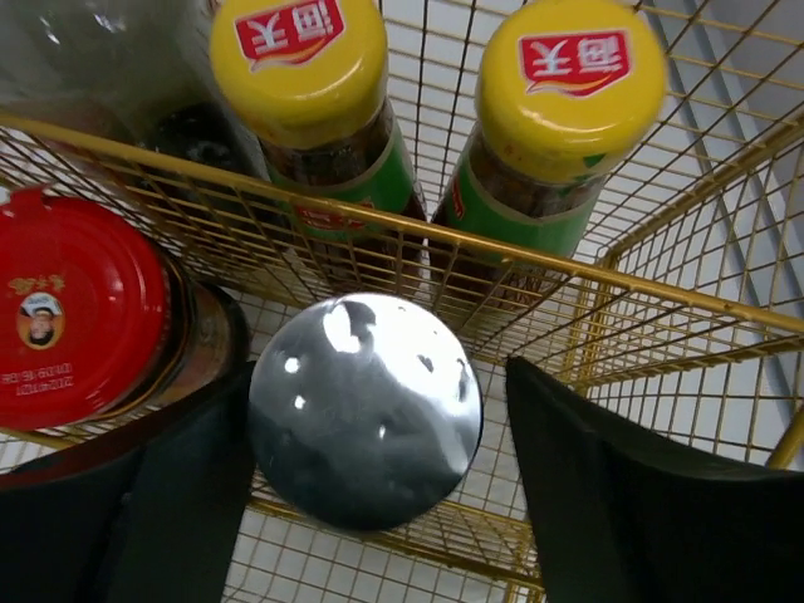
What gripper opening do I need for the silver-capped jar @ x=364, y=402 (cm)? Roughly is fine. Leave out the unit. 5
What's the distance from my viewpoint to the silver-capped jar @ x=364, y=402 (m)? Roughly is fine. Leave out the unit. 0.11
